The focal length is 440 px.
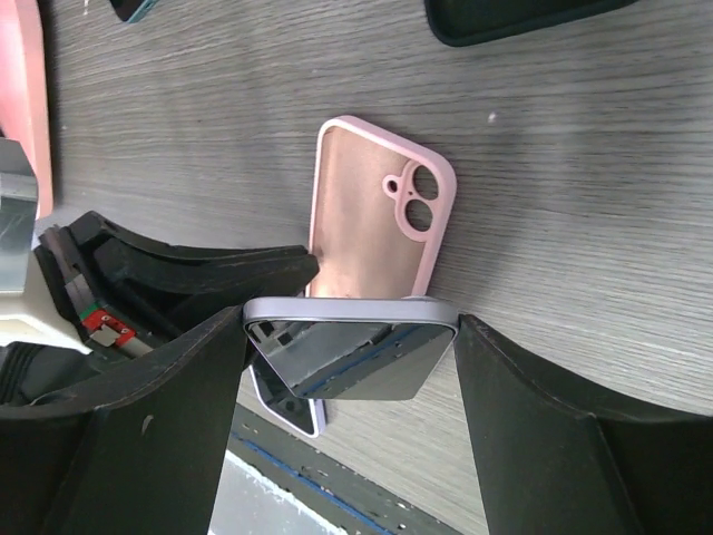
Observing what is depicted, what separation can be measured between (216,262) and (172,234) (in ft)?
0.622

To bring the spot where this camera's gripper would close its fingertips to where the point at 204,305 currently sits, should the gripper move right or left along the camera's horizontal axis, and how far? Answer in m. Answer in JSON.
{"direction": "left", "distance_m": 0.068}

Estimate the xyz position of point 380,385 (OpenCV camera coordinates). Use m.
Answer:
(0.010, 0.051, 0.188)

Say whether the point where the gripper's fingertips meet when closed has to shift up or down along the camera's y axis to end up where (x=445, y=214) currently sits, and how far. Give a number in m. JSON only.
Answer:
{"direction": "up", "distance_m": 0.042}

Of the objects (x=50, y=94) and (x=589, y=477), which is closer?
(x=589, y=477)

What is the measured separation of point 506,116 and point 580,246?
5.9cm

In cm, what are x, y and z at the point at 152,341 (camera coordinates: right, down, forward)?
(-8.2, 3.0, 17.3)

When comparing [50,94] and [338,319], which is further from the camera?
[50,94]

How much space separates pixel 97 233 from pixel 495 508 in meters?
0.174

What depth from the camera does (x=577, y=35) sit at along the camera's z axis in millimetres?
142

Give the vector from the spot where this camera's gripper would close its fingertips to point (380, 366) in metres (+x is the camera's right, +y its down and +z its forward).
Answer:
(0.011, 0.020, 0.017)

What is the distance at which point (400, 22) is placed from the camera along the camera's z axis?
6.95 inches

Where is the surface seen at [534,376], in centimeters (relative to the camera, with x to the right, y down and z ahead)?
(3.6, 2.2, 8.8)

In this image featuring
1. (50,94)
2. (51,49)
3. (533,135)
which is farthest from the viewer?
(50,94)

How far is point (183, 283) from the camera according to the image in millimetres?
187

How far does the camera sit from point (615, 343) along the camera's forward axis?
18.1cm

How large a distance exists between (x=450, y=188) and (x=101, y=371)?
161mm

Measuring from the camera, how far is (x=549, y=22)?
0.141m

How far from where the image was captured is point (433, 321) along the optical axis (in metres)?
0.137

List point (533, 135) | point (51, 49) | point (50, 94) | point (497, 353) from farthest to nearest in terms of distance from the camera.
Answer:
point (50, 94), point (51, 49), point (533, 135), point (497, 353)

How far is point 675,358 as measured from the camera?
16.8cm

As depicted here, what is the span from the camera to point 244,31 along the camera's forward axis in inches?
9.01

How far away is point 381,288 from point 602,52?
151 mm

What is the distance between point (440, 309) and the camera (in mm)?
138

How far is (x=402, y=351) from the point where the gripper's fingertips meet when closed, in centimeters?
2.3

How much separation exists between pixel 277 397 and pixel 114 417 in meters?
0.319
